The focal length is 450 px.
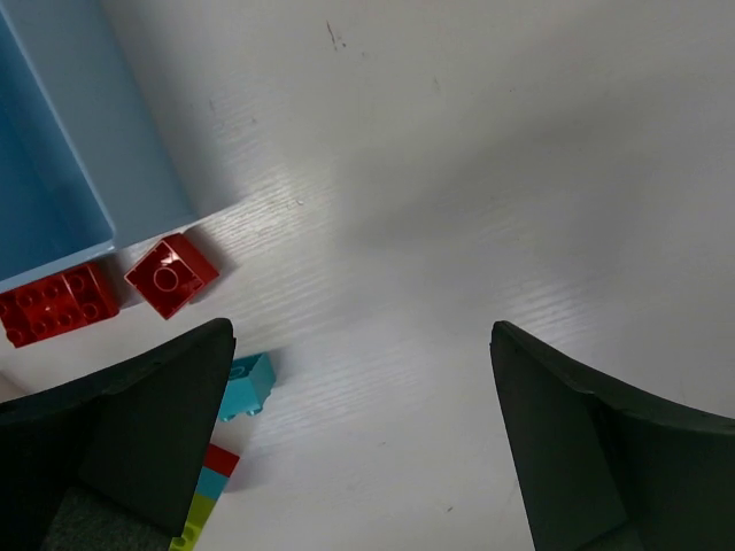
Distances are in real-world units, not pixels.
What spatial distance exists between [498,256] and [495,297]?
23 mm

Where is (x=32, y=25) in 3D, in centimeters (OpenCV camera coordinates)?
(-12.7, -9.0, 16.4)

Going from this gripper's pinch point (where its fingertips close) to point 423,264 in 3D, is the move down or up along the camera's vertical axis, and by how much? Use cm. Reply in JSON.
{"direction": "up", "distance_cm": 2.3}

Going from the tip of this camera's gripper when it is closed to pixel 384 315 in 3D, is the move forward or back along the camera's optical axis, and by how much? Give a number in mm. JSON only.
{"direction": "forward", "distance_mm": 102}

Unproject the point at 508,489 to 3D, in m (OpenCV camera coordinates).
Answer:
(0.081, 0.135, 0.277)

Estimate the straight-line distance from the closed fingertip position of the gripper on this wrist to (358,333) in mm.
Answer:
107

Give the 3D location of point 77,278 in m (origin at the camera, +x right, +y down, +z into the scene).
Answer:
(-0.158, 0.003, 0.234)

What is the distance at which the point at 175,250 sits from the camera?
224 millimetres

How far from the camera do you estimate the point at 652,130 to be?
0.221 meters

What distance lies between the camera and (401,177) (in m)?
0.232

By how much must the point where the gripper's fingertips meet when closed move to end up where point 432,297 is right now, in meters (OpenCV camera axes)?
(0.036, -0.005, 0.098)

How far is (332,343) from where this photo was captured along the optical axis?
0.844 ft

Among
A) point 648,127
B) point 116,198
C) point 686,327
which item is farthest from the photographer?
point 686,327

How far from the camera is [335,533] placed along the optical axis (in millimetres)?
291

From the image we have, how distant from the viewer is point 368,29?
215 millimetres

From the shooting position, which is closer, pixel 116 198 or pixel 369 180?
pixel 116 198

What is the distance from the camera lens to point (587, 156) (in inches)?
8.87

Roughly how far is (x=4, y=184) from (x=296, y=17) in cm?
16.2

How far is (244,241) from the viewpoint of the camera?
244 millimetres

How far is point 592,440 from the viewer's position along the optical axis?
7.8cm

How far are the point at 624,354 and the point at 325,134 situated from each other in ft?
0.665

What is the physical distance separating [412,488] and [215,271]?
0.178 metres

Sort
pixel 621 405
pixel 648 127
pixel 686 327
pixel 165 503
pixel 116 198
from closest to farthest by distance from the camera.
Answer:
pixel 621 405, pixel 165 503, pixel 116 198, pixel 648 127, pixel 686 327

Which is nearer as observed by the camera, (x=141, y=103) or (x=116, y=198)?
(x=116, y=198)

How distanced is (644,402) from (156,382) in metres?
0.099

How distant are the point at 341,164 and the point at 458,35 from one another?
0.084m

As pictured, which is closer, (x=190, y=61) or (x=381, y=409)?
(x=190, y=61)
